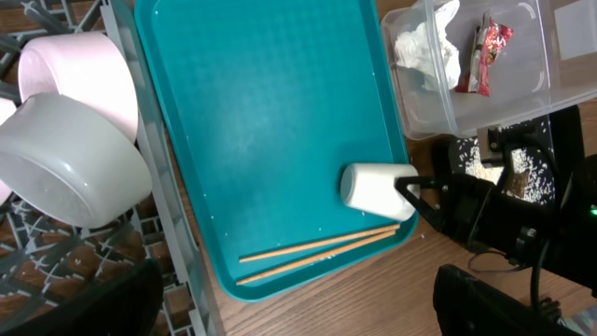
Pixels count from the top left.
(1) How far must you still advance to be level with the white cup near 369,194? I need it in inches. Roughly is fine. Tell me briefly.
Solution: 10 in more.
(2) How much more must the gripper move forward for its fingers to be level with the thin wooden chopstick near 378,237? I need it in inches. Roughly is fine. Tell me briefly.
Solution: The thin wooden chopstick near 378,237: 11 in.
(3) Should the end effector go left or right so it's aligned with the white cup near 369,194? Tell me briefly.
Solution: Right, I think.
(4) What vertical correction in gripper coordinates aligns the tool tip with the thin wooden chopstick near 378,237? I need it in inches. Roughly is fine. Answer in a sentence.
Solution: Shift 9 in down.
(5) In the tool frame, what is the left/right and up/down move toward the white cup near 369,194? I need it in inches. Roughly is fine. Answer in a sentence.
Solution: Go 3 in right and 5 in down.
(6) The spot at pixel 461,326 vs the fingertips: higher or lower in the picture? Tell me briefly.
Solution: In the picture, the spot at pixel 461,326 appears lower than the fingertips.
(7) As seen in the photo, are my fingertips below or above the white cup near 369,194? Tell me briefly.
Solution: The fingertips appear below the white cup near 369,194 in the photo.
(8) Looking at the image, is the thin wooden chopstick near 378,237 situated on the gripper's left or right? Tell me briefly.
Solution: My answer: right.
